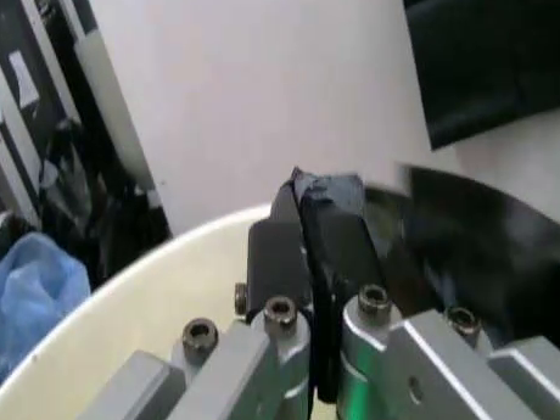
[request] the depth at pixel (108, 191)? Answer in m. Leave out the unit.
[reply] 1.090
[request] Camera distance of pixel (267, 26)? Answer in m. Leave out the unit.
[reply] 0.538
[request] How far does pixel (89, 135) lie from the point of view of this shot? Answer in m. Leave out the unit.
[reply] 1.067
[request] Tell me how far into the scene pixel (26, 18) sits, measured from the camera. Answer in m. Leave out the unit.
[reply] 1.054
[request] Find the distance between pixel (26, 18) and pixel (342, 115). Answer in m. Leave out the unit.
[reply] 1.001
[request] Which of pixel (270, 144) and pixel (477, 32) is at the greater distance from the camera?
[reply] pixel (270, 144)
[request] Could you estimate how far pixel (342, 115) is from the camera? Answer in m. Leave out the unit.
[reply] 0.522
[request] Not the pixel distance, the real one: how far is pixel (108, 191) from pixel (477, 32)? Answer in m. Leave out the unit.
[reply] 0.986
